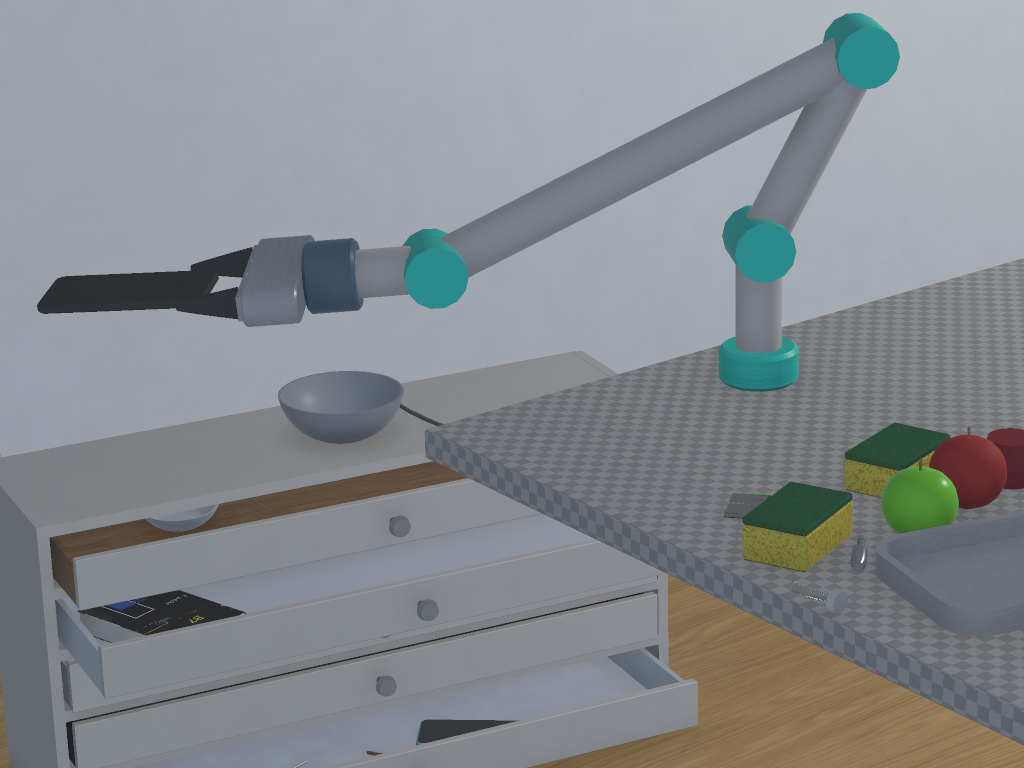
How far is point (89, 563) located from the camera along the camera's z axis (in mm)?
3403

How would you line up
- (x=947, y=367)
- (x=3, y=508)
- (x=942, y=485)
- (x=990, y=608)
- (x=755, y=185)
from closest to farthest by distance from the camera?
(x=990, y=608)
(x=942, y=485)
(x=947, y=367)
(x=3, y=508)
(x=755, y=185)

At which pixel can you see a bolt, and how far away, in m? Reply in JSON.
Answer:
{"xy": [831, 598], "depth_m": 2.239}

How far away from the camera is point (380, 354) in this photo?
4600 mm

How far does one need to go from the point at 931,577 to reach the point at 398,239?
2343 mm

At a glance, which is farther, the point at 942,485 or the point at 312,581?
the point at 312,581

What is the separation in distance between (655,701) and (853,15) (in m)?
1.35

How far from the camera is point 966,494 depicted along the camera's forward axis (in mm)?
2412

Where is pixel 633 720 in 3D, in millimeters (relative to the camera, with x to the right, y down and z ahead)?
(161, 447, 3773)

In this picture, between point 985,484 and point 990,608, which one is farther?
point 985,484

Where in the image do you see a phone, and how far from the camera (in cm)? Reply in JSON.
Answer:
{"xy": [125, 291], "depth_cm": 265.3}

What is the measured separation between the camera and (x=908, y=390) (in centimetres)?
272.0

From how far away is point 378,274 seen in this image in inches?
103.23

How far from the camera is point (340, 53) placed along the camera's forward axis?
14.470 ft

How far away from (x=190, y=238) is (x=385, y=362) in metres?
0.41

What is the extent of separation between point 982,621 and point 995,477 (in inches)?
9.61

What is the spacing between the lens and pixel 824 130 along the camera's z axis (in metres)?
2.66

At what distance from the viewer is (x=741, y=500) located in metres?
2.47

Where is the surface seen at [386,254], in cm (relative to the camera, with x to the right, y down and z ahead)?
(-11.6, -12.0, 262.7)
